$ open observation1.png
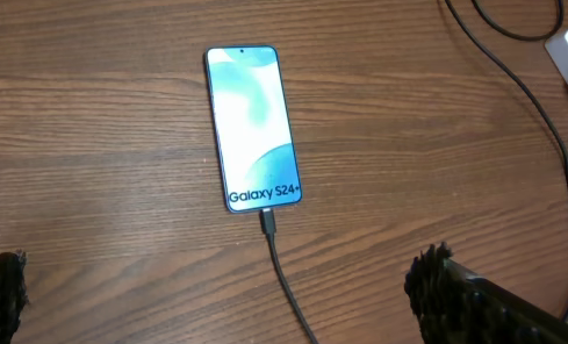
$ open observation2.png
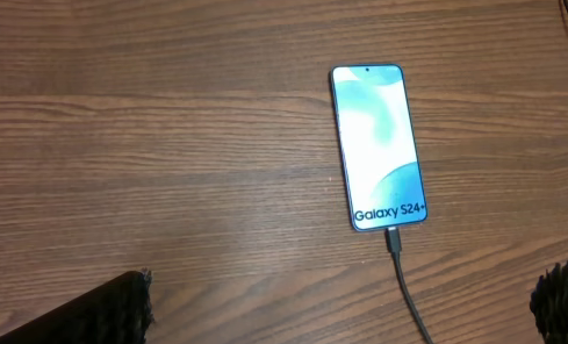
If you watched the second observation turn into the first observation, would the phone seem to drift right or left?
left
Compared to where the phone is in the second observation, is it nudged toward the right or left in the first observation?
left
